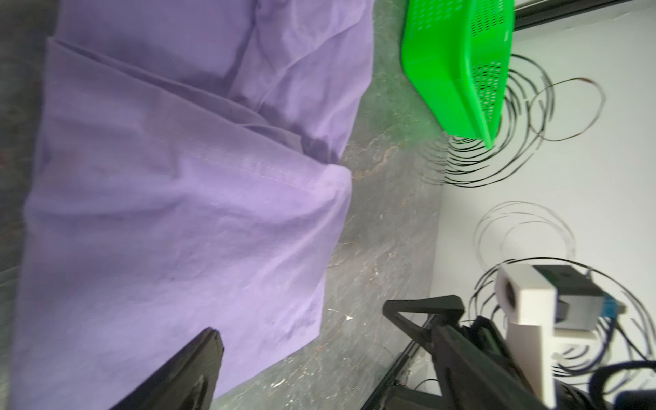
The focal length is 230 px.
Operator: how far ahead along the gripper direction is the purple fabric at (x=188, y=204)
1. 0.10 m
2. 0.05 m
3. 0.21 m
4. 0.41 m
Robot: 2.
Operator: can u tell if the purple fabric is left or right of gripper
1. left
2. right
Robot: 1.
